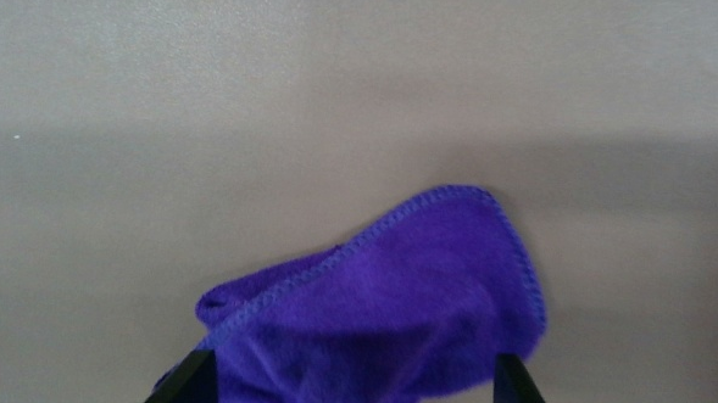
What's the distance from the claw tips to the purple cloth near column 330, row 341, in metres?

0.016 m

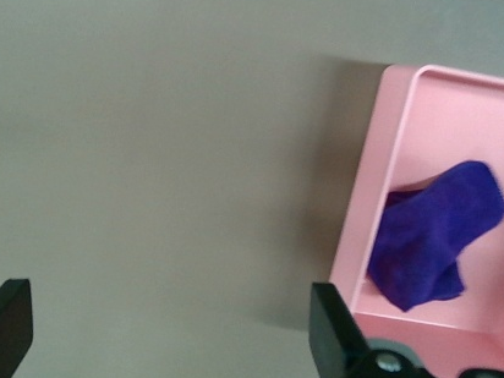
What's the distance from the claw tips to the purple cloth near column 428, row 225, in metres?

0.431 m

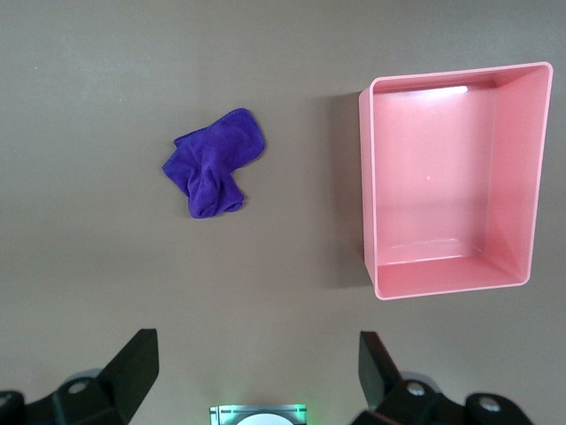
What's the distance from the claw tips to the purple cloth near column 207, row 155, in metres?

0.400 m

